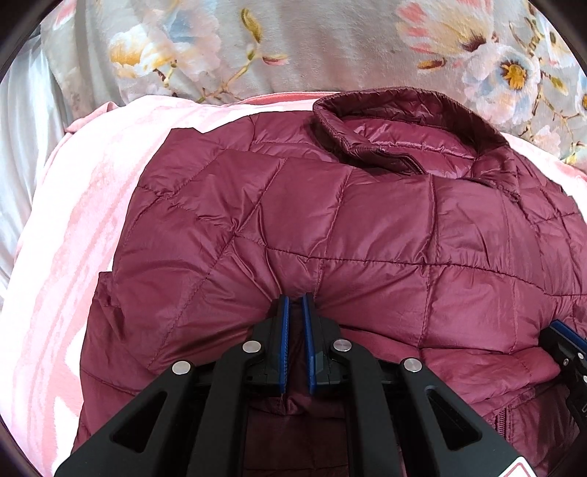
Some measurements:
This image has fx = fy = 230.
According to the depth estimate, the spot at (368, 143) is 18 centimeters from the camera.
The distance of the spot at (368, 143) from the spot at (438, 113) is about 14 centimeters.
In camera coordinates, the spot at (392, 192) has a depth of 13 centimeters.
